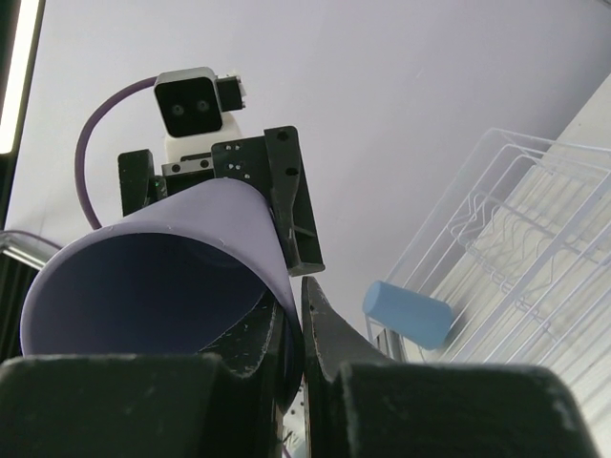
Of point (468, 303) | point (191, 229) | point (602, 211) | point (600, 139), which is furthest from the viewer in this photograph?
point (468, 303)

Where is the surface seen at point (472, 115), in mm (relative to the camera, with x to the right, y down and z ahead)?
(307, -214, 685)

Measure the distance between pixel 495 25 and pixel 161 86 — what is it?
2.007ft

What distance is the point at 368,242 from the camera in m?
0.812

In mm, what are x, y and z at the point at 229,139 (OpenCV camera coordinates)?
(-57, -70, 283)

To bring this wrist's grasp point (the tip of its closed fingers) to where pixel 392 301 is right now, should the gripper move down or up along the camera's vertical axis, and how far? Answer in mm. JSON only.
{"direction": "down", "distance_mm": 91}

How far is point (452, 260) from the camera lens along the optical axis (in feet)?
2.604

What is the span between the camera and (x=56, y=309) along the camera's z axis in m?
0.119

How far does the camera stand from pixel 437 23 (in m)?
0.632

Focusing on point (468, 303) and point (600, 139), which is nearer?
point (600, 139)

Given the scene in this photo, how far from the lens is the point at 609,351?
374 mm

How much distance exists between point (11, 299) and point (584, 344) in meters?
4.058

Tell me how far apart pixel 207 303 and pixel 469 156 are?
2.183 ft

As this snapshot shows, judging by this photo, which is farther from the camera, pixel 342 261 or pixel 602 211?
pixel 342 261

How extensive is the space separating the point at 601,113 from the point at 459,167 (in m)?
0.229

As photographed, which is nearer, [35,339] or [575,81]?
[35,339]

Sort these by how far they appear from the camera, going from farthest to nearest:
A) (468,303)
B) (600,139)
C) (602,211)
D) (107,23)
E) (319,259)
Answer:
(107,23)
(468,303)
(600,139)
(602,211)
(319,259)

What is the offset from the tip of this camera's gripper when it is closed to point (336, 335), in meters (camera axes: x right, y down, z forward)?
(0.011, 0.004, -0.062)

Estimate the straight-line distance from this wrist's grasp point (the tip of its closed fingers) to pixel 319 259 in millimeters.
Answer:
91

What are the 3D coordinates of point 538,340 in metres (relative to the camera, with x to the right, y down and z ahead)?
(0.290, 0.134, 0.459)

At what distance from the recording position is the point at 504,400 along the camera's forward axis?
0.104ft

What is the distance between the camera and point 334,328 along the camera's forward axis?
0.092 meters

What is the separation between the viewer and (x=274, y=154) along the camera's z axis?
24.2 cm

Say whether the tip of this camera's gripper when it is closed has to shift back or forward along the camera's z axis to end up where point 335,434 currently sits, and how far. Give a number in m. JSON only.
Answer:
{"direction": "back", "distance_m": 0.110}

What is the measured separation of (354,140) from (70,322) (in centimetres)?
66.4

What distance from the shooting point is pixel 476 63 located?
2.133 feet

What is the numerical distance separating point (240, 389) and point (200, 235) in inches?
2.67
